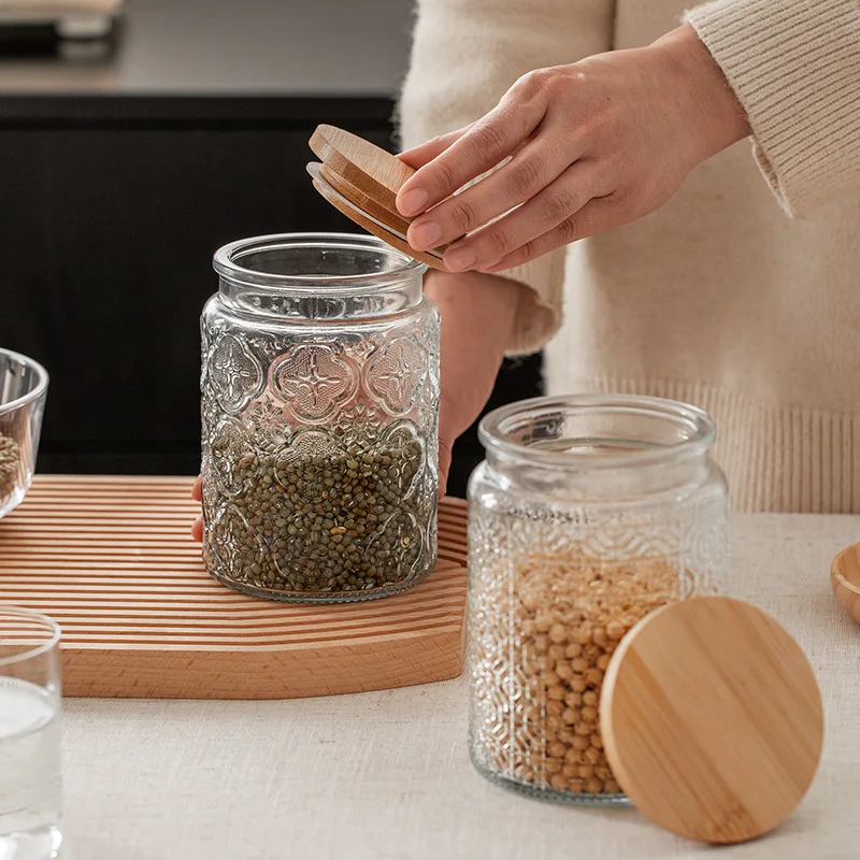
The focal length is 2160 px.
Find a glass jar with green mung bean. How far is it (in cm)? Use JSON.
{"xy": [320, 420], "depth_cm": 93.8}
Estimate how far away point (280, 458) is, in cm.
93.5
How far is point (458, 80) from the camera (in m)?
1.218
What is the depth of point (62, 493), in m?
1.099
